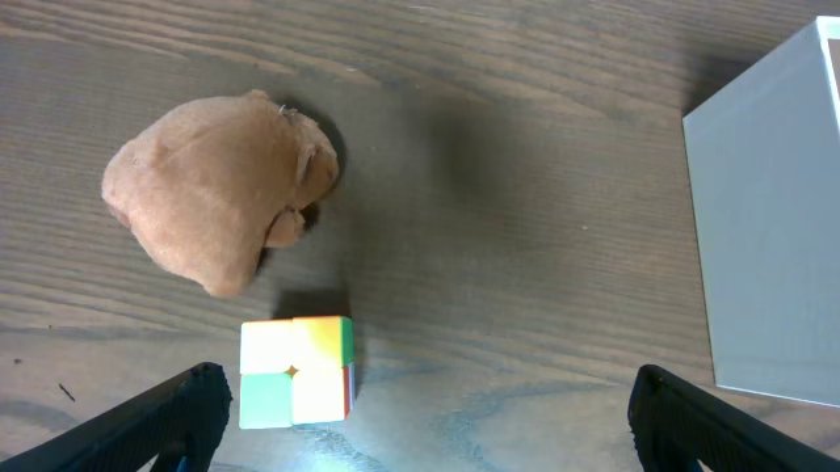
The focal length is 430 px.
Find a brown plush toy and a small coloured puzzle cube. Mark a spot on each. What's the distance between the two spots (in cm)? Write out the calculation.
Brown plush toy: pixel (214, 178), depth ≈ 19.0 cm
Small coloured puzzle cube: pixel (295, 355), depth ≈ 20.4 cm
Offset in the image plane ≈ 8.9 cm
Depth offset = 20.4 − 19.0 = 1.4 cm
Distance = √(offset in the image plane² + depth offset²) = √(8.9² + 1.4²) = 9.0 cm
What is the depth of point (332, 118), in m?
0.288
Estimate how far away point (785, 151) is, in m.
0.215
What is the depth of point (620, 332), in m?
0.268
